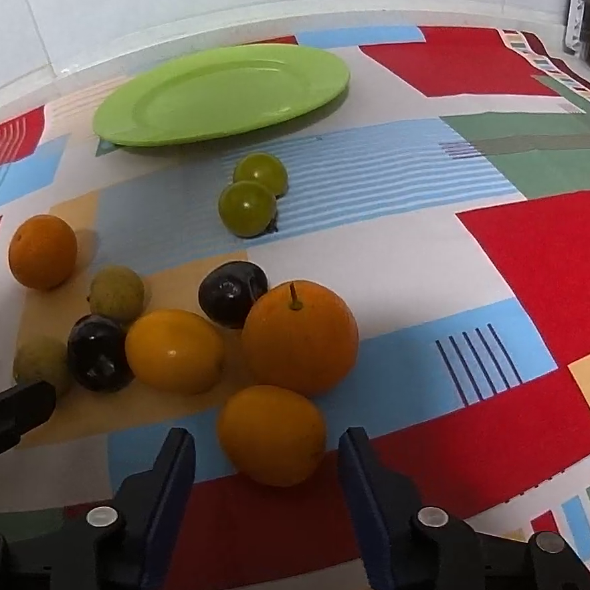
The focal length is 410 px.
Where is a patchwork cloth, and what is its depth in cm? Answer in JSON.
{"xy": [588, 256], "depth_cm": 16.9}
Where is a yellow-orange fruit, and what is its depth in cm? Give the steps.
Position in the image: (175, 351)
Edges: (169, 393), (181, 309)
Size in pixels = √((181 − 169)² + (393 − 309)²) = 85 px
True size ≈ 3.0 cm
Depth = focal length × true size / size in pixels = 410 × 3.0 / 85 = 14.5 cm
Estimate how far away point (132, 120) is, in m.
0.297
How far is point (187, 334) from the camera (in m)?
0.141
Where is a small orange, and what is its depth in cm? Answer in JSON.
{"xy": [272, 435], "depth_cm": 11.5}
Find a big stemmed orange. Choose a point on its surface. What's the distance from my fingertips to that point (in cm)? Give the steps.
Where the fingertips would meet: pixel (269, 441), depth ≈ 12.9 cm
Big stemmed orange: pixel (301, 336), depth ≈ 12.8 cm
Forward = object depth − fingertip depth = 12.8 − 12.9 = -0.1 cm
Right of the fingertips ≈ 1.0 cm
Down from the fingertips ≈ -3.4 cm
Total distance = √(forward² + right² + down²) = √((-0.1)² + 1.0² + (-3.4)²) = 3.5 cm
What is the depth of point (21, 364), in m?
0.148
